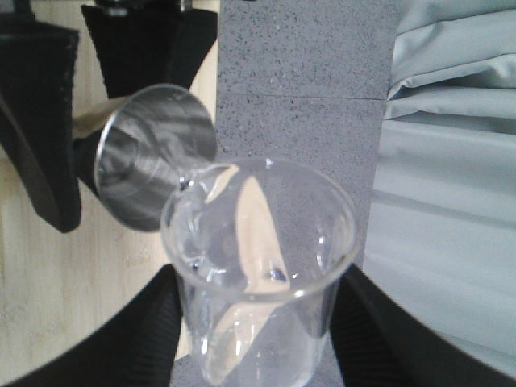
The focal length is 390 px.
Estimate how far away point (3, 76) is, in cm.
9.1
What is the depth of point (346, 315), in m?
0.100
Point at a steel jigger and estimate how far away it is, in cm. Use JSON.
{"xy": [156, 137], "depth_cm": 12.9}
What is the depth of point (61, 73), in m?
0.100
